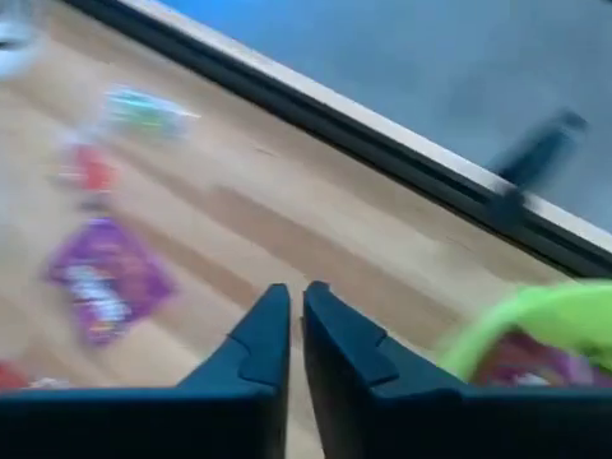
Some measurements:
To reach the purple packet at (115, 281) from the image centre, should the gripper move away from or towards the image's left edge?
towards
Would lifting the lime green bucket at (590, 318) straight up in the picture leave it on the right side of the image?
yes
Which vertical edge of the frame is not the closest one to the lime green bucket at (590, 318), right or left?
left
